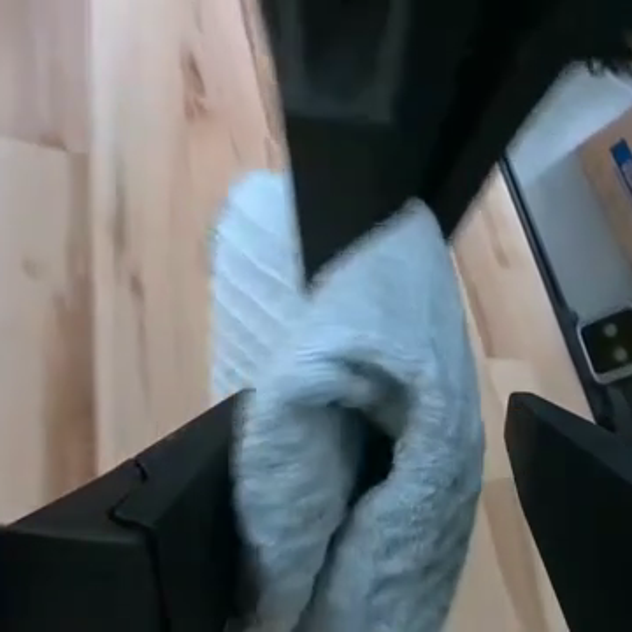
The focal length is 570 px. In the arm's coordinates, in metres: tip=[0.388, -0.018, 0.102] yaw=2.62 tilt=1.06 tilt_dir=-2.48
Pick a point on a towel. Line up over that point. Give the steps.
Towel: pixel (350, 357)
Going straight down, the gripper lands at: (181, 538)
Offset right in the picture ≈ -0.022 m (measured parallel to the ground, though from here the point appears right of the landing spot)
Offset up in the picture ≈ -0.001 m
Picture right, in the arm's axes = (cos(yaw), sin(yaw)) = (cos(2.62), sin(2.62)) = (-0.867, 0.498)
Picture up, in the arm's axes = (-sin(yaw), cos(yaw)) = (-0.498, -0.867)
Move = offset right * picture right + offset up * picture up = -0.022 * (-0.867, 0.498) + (-0.001) * (-0.498, -0.867) = (0.020, -0.010) m
New position = tip + move = (0.388, -0.018) + (0.020, -0.010) = (0.408, -0.028) m
Distance to move = sqrt(0.020^2 + (-0.010)^2) = 0.022 m
Lined up already (within 0.02 m)? 0.022 >= 0.02, so no
